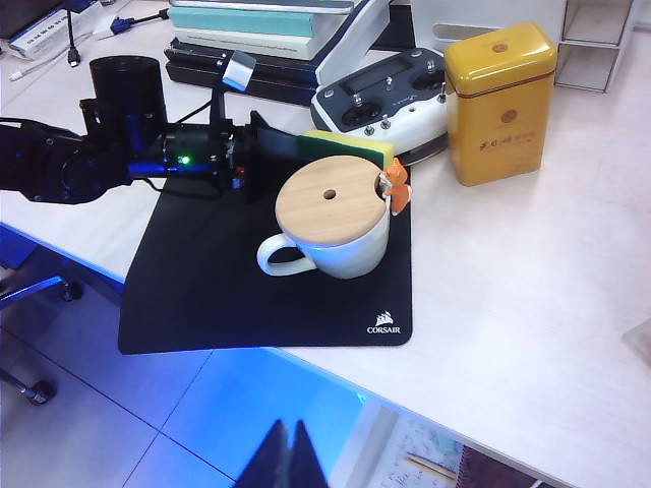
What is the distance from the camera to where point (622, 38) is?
0.467m

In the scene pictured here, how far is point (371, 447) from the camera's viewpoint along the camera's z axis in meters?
0.484

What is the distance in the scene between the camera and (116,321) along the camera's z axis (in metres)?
1.472

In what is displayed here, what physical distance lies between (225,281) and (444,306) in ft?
0.742

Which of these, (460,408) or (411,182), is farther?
(411,182)

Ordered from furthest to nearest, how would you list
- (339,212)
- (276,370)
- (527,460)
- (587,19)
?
1. (276,370)
2. (587,19)
3. (339,212)
4. (527,460)

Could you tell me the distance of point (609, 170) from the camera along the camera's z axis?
459mm

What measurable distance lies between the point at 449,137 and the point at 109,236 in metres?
0.422

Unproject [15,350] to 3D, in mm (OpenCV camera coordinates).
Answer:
(-1026, 351, 1508)

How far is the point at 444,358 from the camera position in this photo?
0.390 meters

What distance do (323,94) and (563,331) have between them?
0.376 metres

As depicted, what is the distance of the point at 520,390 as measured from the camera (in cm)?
36.1

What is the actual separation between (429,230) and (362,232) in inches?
4.46

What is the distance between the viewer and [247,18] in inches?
25.04

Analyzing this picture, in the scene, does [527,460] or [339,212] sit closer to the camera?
[527,460]

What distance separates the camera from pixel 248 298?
469mm

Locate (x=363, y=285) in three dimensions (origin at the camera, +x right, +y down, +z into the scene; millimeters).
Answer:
(31, 41, 445)

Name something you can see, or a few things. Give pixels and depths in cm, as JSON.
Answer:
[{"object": "lidded white mug", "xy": [328, 229], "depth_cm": 39.1}, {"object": "yellow tin box", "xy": [500, 101], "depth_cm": 40.5}, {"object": "cleaning sponge", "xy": [346, 149], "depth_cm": 45.9}, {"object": "grey handheld controller", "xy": [392, 101], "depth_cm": 51.0}]
